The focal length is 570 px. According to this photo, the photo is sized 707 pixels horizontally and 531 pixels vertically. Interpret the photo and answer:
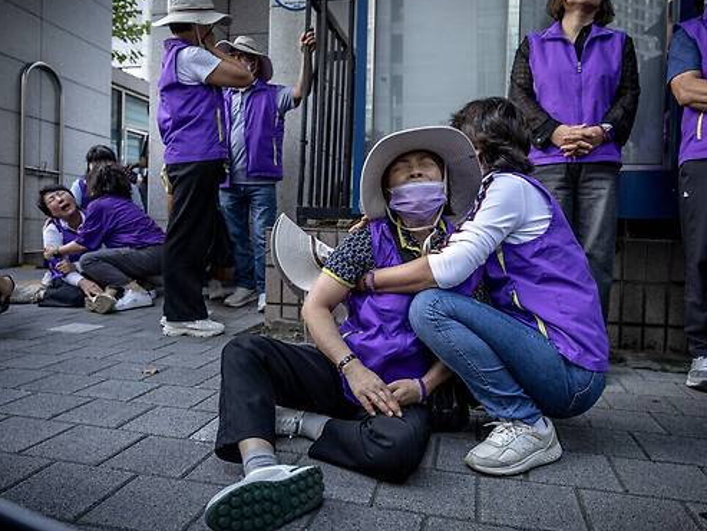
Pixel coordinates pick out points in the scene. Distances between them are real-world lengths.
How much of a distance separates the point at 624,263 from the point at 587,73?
1.27 m

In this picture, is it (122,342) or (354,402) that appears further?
(122,342)

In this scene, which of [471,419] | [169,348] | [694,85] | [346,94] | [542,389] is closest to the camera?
[542,389]

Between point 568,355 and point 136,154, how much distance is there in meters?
15.3

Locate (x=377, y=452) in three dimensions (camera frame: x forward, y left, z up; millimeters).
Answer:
(1816, -76, -586)

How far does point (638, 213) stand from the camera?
365cm

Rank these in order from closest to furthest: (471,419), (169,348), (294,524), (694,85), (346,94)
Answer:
1. (294,524)
2. (471,419)
3. (694,85)
4. (169,348)
5. (346,94)

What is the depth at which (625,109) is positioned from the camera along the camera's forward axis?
123 inches

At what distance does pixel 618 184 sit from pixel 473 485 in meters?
2.41

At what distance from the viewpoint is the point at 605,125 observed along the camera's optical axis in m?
3.07

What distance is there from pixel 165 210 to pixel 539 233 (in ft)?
18.6

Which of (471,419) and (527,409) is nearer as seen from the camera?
(527,409)

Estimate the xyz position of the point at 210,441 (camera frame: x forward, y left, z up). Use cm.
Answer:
(216, 54, -65)

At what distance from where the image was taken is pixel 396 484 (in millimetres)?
1844

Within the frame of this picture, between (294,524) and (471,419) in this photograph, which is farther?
(471,419)

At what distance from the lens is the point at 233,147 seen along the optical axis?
5.17 metres

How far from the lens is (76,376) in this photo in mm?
2962

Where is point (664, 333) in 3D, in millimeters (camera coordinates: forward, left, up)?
(3643, -1968, -430)

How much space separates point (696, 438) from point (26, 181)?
29.5 ft

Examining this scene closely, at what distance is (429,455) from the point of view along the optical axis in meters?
2.10

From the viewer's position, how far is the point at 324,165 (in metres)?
4.74

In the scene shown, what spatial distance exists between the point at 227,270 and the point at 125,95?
31.5 feet

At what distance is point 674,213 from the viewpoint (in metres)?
3.61
